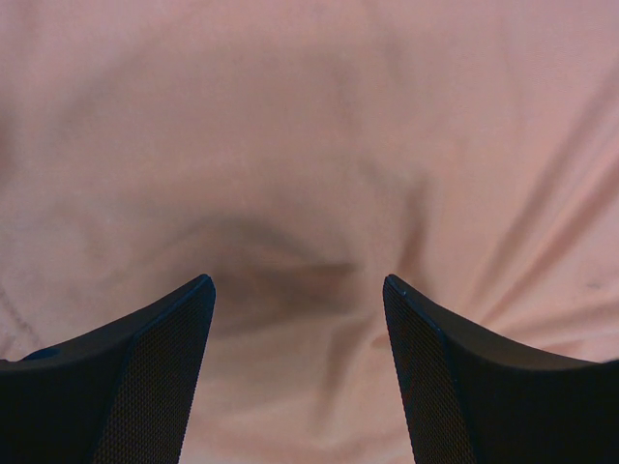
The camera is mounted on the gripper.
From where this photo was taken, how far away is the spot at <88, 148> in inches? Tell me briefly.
Roughly 5.3 inches from the viewpoint.

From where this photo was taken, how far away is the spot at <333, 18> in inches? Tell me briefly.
Roughly 5.4 inches from the viewpoint.

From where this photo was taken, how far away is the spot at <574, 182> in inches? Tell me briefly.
Roughly 6.9 inches from the viewpoint.

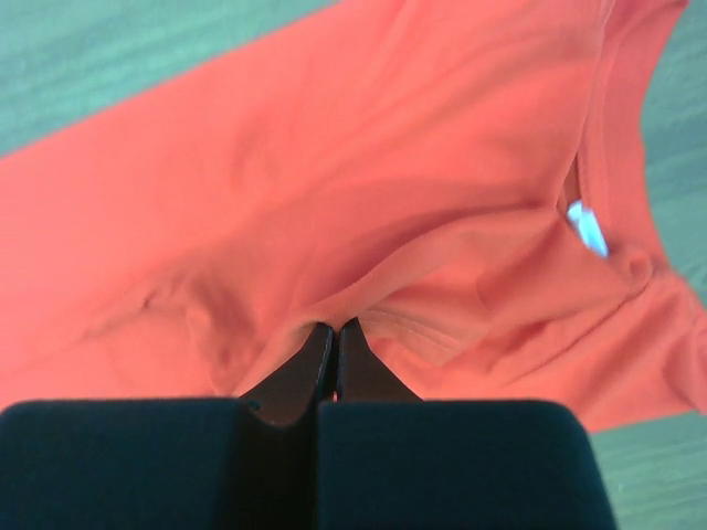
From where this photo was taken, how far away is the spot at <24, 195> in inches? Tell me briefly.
Roughly 8.0 inches from the viewpoint.

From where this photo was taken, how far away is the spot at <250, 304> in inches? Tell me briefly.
Roughly 8.5 inches from the viewpoint.

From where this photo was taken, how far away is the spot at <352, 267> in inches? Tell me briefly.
Roughly 8.0 inches from the viewpoint.

